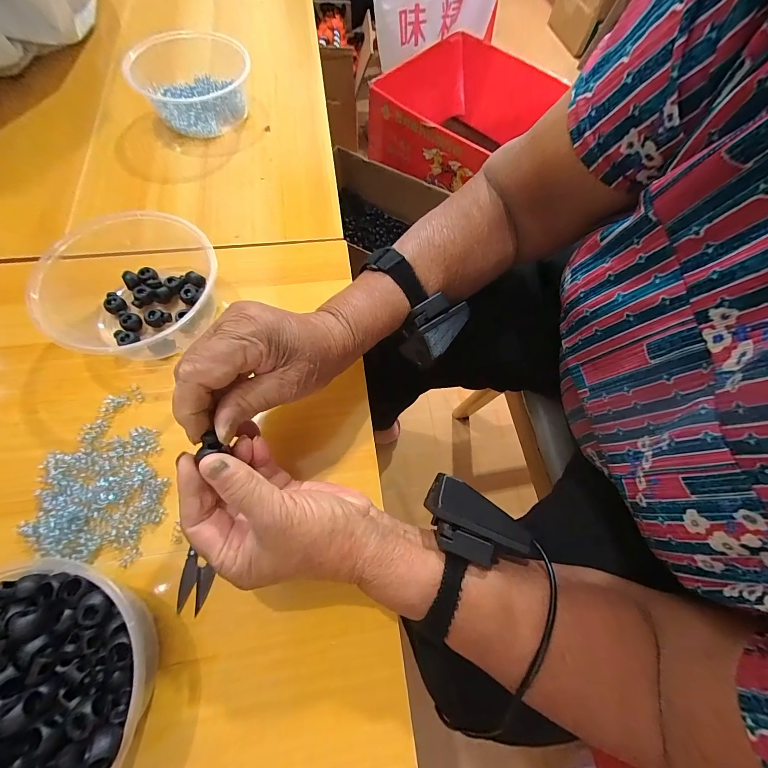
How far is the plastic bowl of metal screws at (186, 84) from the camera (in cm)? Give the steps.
Endpoints: (121, 68), (250, 68)
Real size ≈ 16.5 cm
Size in the image = 250 - 121 = 129 px
Focal length ≈ 340 px
Depth = focal length * real size / size in the image = 340 * 16.5 / 129 = 43.5 cm
